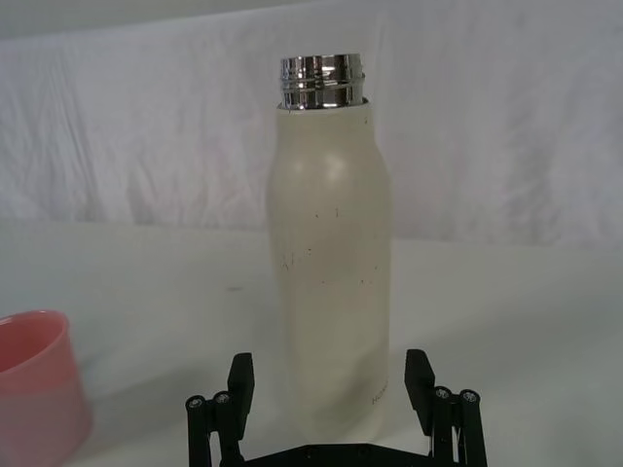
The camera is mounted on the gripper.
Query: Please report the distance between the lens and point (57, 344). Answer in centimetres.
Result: Roughly 22.5 centimetres.
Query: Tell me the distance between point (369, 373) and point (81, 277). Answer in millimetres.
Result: Roughly 430 millimetres.
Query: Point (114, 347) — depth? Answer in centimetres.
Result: Roughly 35.1 centimetres.
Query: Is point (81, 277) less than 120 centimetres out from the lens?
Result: Yep.
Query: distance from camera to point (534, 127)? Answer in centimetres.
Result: Roughly 48.9 centimetres.
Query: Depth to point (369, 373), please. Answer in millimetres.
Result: Roughly 214 millimetres.
